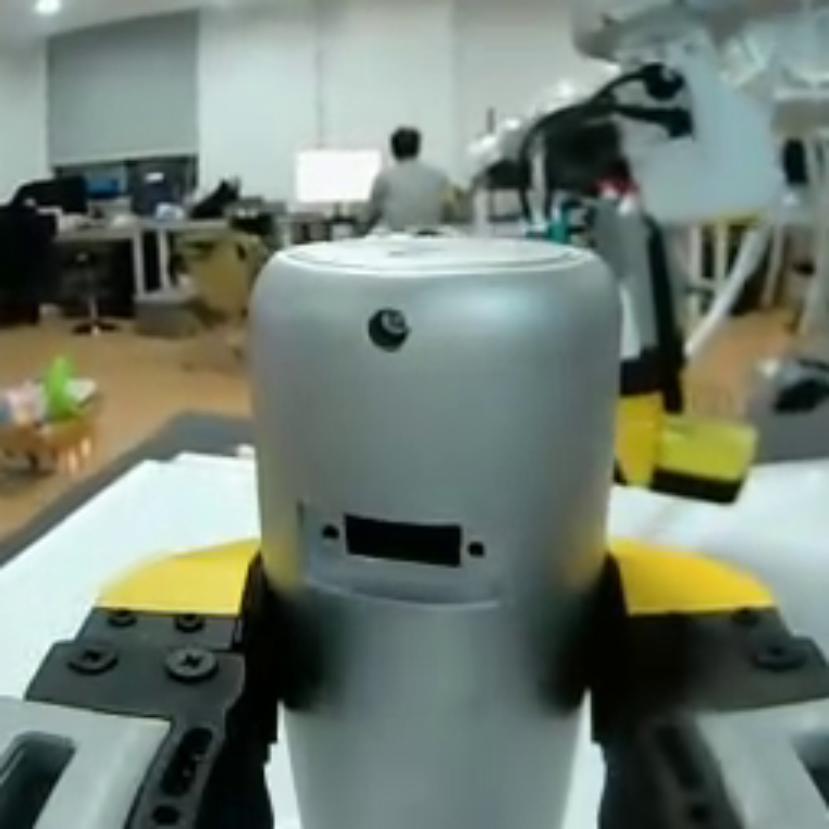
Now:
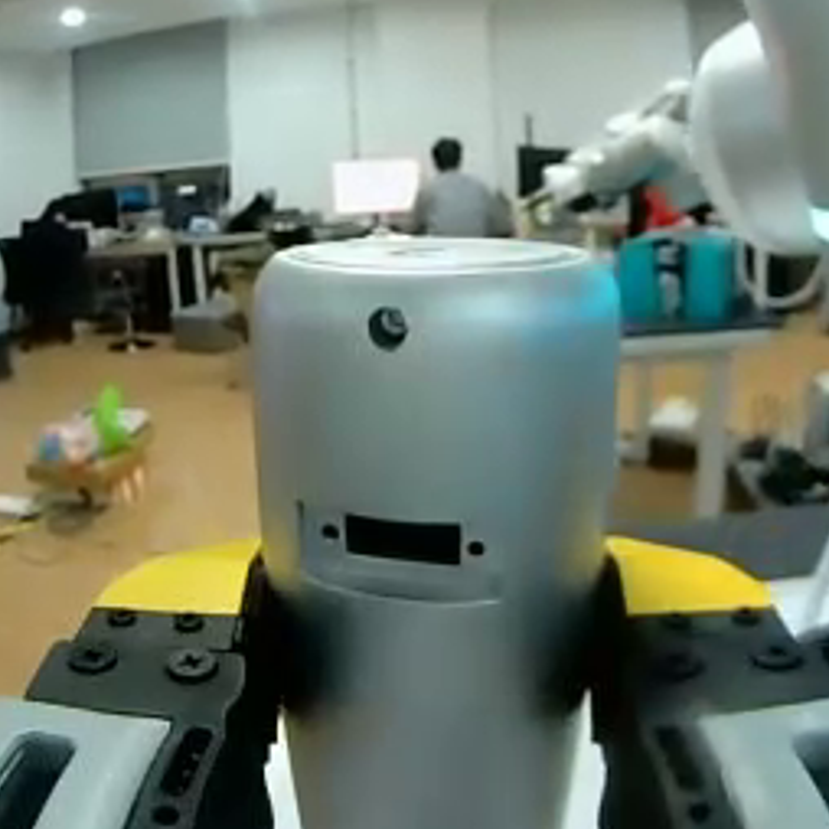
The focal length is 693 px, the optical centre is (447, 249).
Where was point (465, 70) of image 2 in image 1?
[429, 63]
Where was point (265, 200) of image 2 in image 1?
[230, 188]
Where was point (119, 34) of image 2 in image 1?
[92, 22]
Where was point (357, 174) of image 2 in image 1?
[320, 164]
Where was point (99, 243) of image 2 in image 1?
[67, 228]
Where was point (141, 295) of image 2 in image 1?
[106, 279]
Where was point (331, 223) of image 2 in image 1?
[294, 212]
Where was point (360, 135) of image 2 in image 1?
[326, 126]
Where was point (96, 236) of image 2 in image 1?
[65, 221]
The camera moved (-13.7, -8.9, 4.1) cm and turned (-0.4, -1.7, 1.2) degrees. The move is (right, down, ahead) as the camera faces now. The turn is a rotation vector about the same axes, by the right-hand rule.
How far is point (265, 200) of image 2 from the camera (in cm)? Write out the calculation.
In image 1: (230, 188)
Lens distortion: too large to triangulate
Depth by eye ≈ 473.3 cm
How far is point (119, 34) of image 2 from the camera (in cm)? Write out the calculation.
In image 1: (92, 22)
Lens distortion: too large to triangulate
Depth by eye ≈ 489.1 cm
